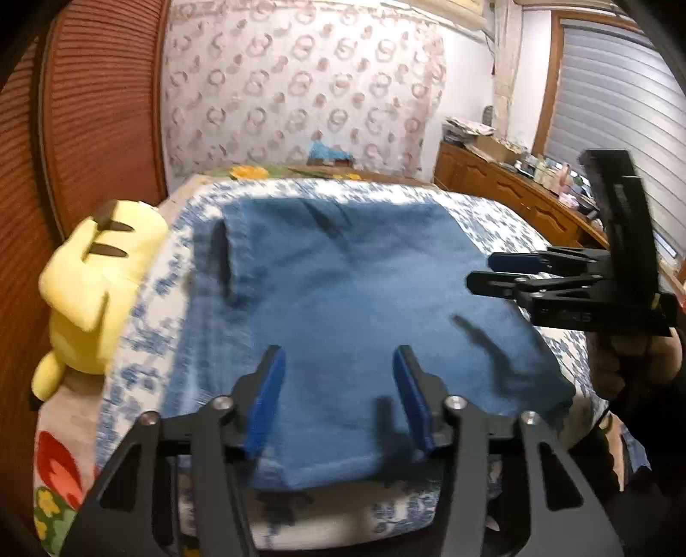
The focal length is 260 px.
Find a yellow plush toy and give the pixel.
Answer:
(99,291)

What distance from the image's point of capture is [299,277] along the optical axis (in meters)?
0.20

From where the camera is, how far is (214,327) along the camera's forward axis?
6.49 inches

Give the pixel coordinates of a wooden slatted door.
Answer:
(86, 129)

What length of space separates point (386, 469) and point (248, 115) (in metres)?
2.21

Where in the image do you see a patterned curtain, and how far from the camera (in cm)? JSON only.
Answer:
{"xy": [300, 94], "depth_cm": 163.4}

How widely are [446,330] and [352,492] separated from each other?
0.434 ft

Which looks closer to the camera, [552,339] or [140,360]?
[140,360]

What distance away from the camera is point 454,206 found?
1.526 ft

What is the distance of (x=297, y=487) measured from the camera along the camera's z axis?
84mm

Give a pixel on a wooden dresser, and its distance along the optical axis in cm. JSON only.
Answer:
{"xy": [515, 193], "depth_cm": 137.3}

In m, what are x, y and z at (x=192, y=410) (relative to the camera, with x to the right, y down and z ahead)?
(-0.084, 0.071, 0.119)

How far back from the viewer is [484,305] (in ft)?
0.69

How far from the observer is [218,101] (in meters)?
1.49

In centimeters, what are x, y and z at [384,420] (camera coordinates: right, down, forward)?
(2.2, 7.1, 12.3)

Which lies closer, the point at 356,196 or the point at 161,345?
the point at 161,345

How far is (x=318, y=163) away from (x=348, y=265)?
190.5 centimetres

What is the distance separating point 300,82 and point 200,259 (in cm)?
205.5

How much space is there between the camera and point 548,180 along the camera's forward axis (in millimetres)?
1314

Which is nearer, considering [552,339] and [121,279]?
[552,339]

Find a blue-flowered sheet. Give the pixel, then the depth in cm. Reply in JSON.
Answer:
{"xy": [142, 343], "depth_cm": 16.1}

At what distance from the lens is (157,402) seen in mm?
132
